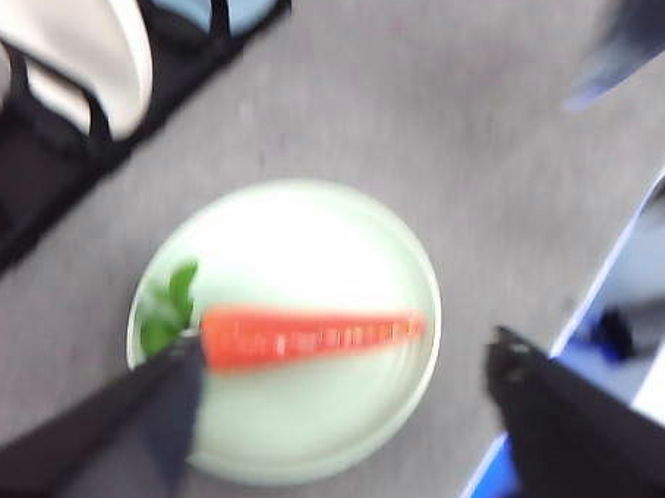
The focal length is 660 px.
the plate seen at 295,421 depth (from camera) = 41.8 cm
distance camera to the point at 456,274 = 45.6 cm
deeper of the point at 573,53 and the point at 482,330 = the point at 573,53
d_depth(the point at 352,44, the point at 438,227) = 8.7 cm
lens-to-point at 158,12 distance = 56.2 cm
line length the point at 456,274 to the plate seen at 295,421 = 14.5 cm
